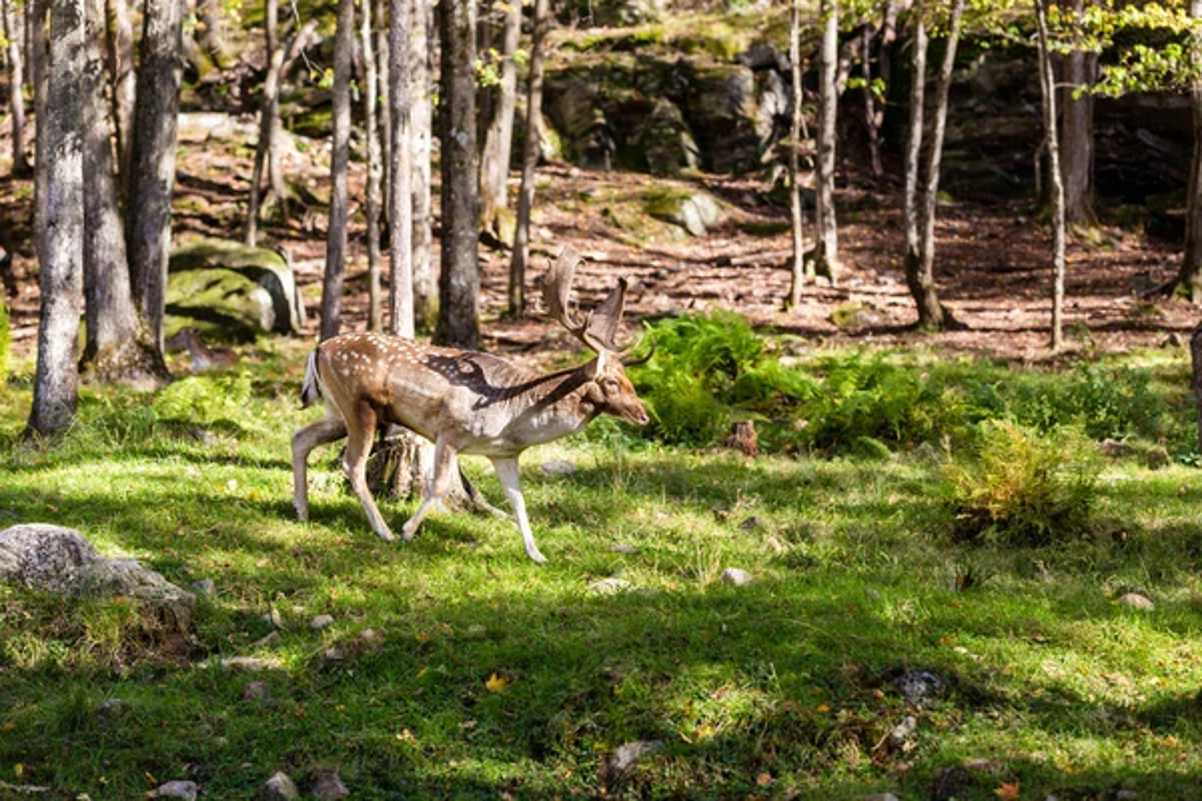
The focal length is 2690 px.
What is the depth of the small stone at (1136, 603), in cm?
1781.2
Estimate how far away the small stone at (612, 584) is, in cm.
1820.3
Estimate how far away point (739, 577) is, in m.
18.531
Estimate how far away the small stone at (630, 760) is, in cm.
1396.1
